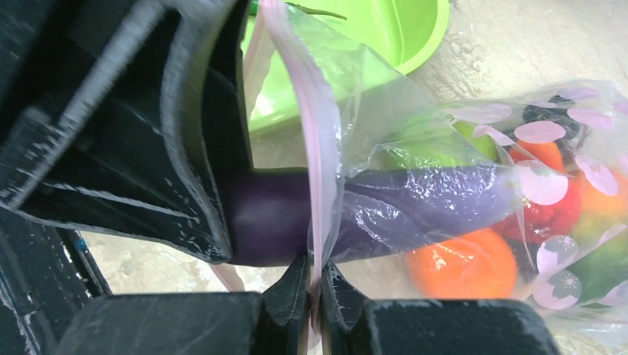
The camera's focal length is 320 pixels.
the spot at (155, 208) depth estimate: 11.8 cm.
the spot at (89, 169) depth estimate: 10.2 cm.
the spot at (358, 201) depth estimate: 13.7 cm.
the spot at (445, 85) depth estimate: 31.2 cm.
the spot at (47, 320) depth estimate: 28.9 cm.
